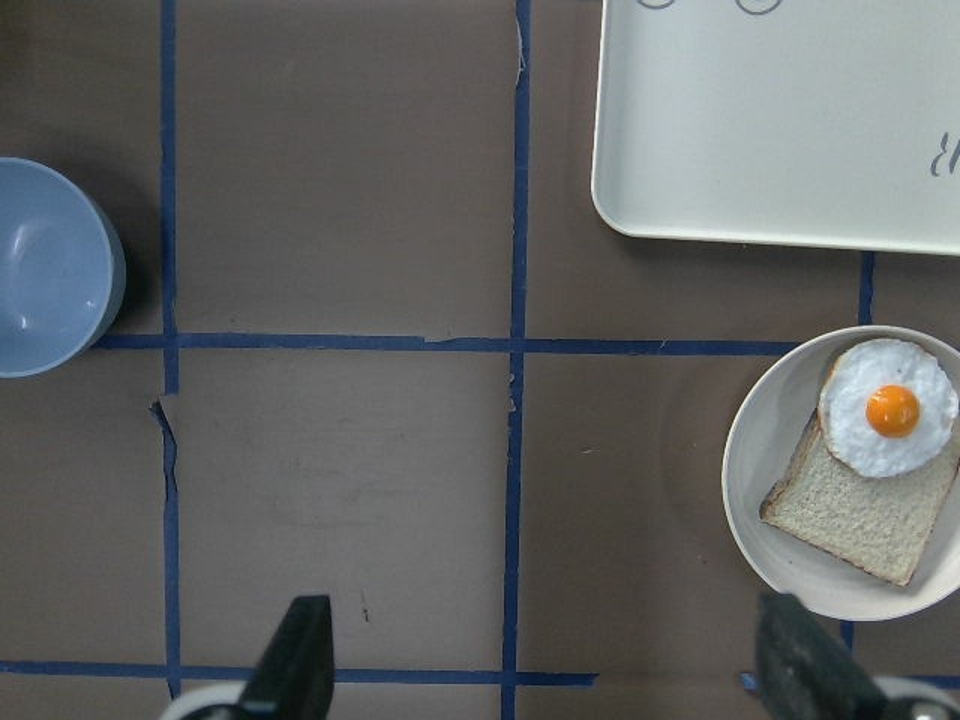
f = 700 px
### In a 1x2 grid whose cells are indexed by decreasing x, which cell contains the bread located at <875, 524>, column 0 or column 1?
column 0

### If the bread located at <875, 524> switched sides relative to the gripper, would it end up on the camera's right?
no

